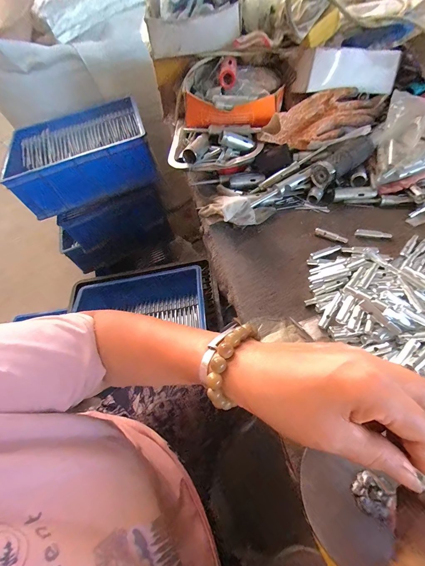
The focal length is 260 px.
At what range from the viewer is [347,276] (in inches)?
14.16

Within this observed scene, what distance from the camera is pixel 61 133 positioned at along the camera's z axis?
2.803 feet

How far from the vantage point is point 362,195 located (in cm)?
45.5

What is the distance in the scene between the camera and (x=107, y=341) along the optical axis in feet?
0.906

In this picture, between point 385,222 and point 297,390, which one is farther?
point 385,222

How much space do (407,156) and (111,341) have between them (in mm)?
527

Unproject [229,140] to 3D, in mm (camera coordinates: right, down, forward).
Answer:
(31, -261, 477)

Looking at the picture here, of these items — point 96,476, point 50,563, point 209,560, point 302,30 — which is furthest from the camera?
point 302,30

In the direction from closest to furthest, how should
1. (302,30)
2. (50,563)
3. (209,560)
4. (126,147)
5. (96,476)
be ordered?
(50,563), (96,476), (209,560), (302,30), (126,147)

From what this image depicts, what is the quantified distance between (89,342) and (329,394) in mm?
229

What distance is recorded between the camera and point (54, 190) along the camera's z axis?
72.3 cm

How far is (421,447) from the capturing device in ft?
0.524

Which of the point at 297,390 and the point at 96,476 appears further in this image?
the point at 96,476

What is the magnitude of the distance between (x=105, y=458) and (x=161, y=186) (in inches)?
40.41

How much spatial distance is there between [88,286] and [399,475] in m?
0.730

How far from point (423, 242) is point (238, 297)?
0.295 metres

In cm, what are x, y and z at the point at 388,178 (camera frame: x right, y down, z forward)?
(29.9, -17.8, 44.4)

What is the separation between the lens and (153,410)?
447mm

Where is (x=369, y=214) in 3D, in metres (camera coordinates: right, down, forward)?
(0.272, -0.119, 0.452)

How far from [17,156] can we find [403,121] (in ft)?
3.636

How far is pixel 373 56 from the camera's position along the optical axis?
46.8cm

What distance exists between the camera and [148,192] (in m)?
0.896

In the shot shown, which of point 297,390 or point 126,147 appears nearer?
point 297,390
